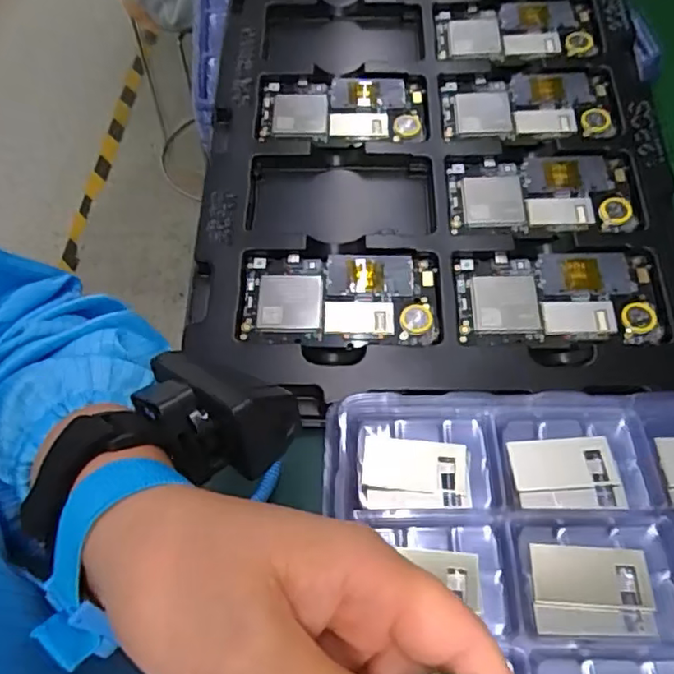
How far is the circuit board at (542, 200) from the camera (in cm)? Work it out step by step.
Edges: (447, 195), (635, 193)
Actual size ≈ 13.3 cm
Apparent size = sqrt((635 - 447)^2 + (195 - 193)^2) = 188 px
Focal length ≈ 610 px
Depth = focal length * actual size / apparent size = 610 * 13.3 / 188 = 43.2 cm
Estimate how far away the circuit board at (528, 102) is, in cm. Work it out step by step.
Edges: (442, 111), (614, 105)
Actual size ≈ 13.2 cm
Apparent size = sqrt((614 - 442)^2 + (111 - 105)^2) = 172 px
Depth = focal length * actual size / apparent size = 610 * 13.2 / 172 = 46.8 cm
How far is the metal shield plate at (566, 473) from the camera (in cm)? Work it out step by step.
Edges: (512, 478), (619, 474)
Actual size ≈ 4.5 cm
Apparent size = sqrt((619 - 512)^2 + (478 - 474)^2) = 107 px
Depth = focal length * actual size / apparent size = 610 * 4.5 / 107 = 25.7 cm
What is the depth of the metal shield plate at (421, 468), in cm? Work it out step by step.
Edges: (359, 473), (468, 473)
Actual size ≈ 4.7 cm
Apparent size = 468 - 359 = 109 px
Depth = focal length * actual size / apparent size = 610 * 4.7 / 109 = 26.3 cm
